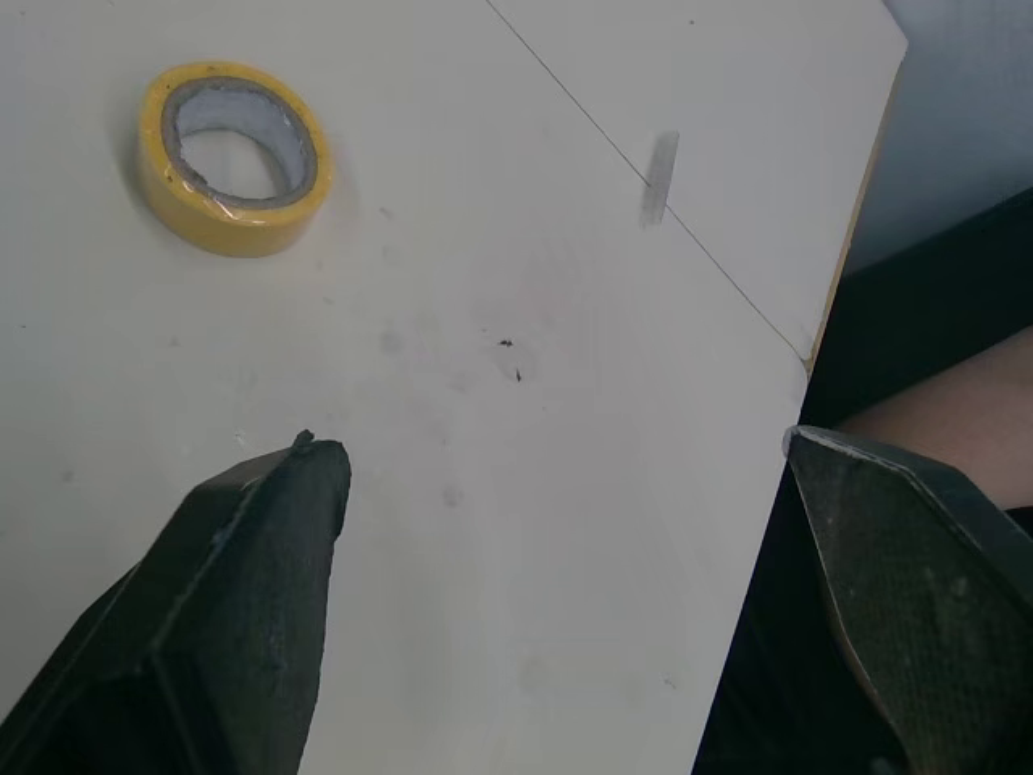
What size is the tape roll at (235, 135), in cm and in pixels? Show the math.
Physical size ~ 5.1 cm
Edges: (235, 63), (235, 255)
Apparent size = 255 - 63 = 192 px
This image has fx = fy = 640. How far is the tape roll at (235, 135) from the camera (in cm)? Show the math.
Depth = focal length * physical size / apparent size = 640 * 5.1 / 192 = 17.0 cm
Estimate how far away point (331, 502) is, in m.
0.094
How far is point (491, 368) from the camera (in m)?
0.221
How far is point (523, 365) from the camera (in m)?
0.230
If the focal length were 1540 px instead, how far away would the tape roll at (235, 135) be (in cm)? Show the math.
Depth = focal length * physical size / apparent size = 1540 * 5.1 / 192 = 40.9 cm
